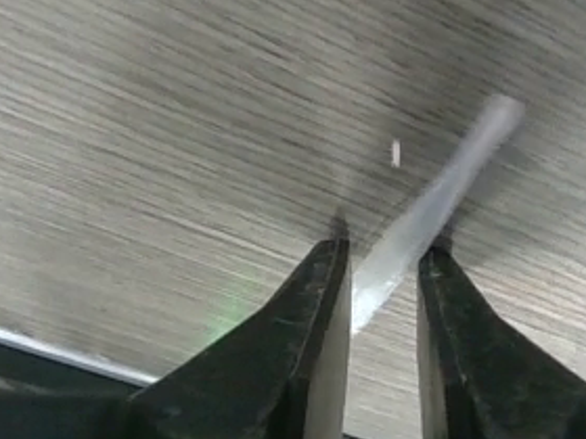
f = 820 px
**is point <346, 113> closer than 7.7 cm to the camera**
No.

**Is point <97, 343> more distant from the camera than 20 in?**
No.

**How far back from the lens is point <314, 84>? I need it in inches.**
4.3 in.

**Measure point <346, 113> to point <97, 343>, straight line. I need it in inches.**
6.2 in.

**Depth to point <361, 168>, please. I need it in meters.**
0.126 m.

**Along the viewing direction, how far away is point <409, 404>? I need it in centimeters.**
23.3 cm.

